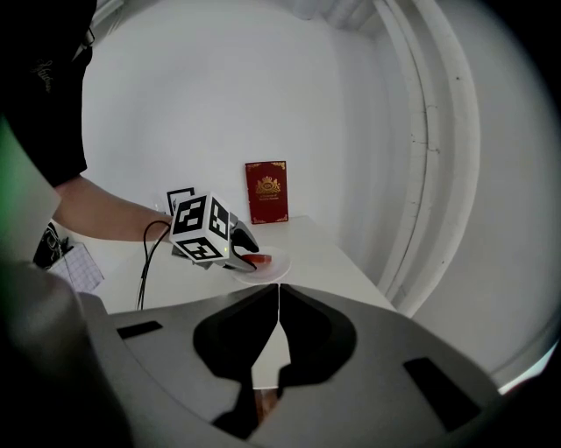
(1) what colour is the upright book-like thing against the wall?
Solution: It's dark red with gold markings.
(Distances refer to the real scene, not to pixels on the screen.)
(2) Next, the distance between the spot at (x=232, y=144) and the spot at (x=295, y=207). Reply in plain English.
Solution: Straight-line distance, the spot at (x=232, y=144) to the spot at (x=295, y=207): 41.2 centimetres.
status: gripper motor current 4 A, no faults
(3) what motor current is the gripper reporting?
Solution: The gripper motor current is 4 A.
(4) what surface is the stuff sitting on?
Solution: a white tabletop
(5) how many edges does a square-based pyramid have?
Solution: A square-based pyramid has 8 edges.
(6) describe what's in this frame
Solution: A person's arm reaches in from the left next to a cube with black-and-white markers and a gripper over a plate on a white table, with an upright book-like item behind and dark gripper fingers in the foreground.
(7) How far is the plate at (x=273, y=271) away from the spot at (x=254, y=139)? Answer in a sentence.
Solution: Taking depth into account, the plate at (x=273, y=271) and the spot at (x=254, y=139) are 53.2 centimetres apart.
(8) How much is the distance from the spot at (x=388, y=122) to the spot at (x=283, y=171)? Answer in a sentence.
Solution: The straight-line distance between the spot at (x=388, y=122) and the spot at (x=283, y=171) is 71.4 centimetres.
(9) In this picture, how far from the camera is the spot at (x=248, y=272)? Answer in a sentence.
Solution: The range from the camera to the spot at (x=248, y=272) is 29.2 centimetres.
